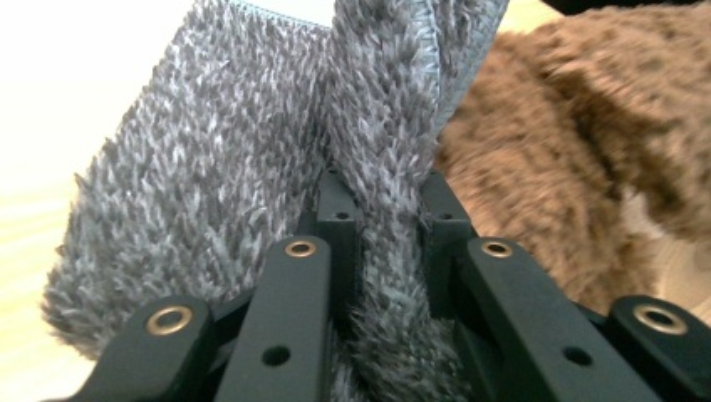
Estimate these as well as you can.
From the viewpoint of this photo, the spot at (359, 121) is 3.8 inches away.
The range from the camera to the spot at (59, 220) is 7.2 inches.
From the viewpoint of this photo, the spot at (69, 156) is 8.1 inches away.
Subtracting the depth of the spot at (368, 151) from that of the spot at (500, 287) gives -1.1 inches.
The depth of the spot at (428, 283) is 3.3 inches.
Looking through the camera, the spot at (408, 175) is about 3.6 inches away.
